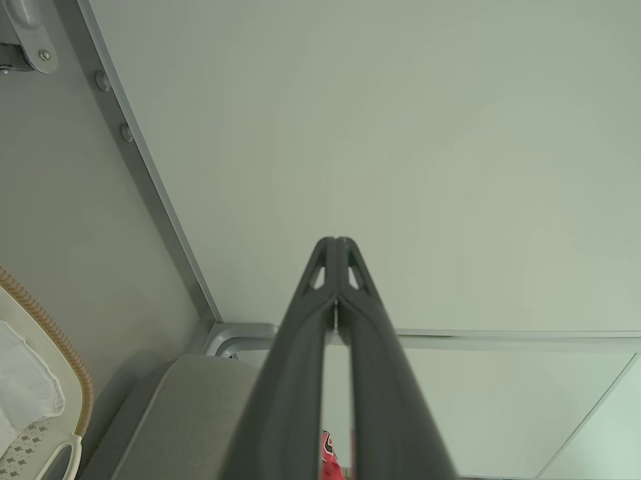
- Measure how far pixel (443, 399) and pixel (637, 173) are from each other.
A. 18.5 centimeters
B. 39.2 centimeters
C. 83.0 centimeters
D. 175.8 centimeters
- C
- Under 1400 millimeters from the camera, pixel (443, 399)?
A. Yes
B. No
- A
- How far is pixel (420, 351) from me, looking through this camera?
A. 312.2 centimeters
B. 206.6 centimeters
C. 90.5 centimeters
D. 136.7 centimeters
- C
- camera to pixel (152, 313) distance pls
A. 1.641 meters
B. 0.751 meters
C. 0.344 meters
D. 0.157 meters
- B
